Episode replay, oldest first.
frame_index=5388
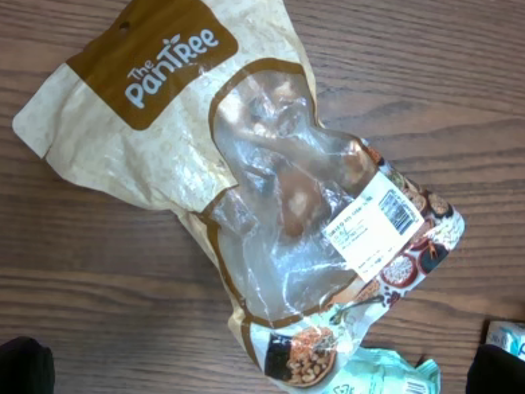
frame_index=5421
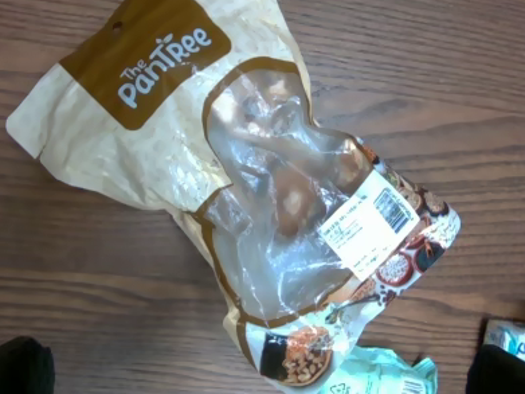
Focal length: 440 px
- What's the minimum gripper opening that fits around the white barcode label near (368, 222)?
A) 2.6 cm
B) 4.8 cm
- B
